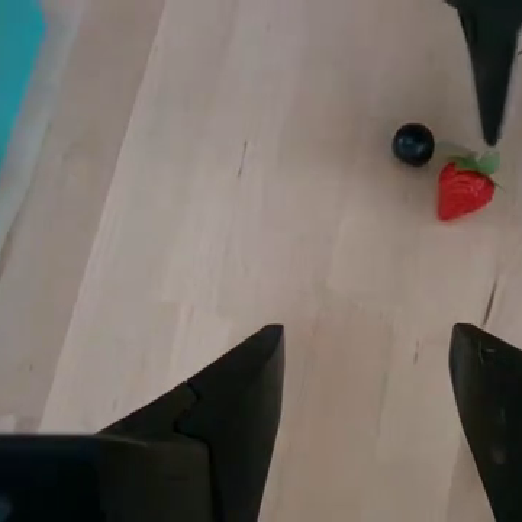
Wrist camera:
Question: camera to the small dark round fruit at (413, 142) distance pls
[centimeters]
Answer: Roughly 27 cm

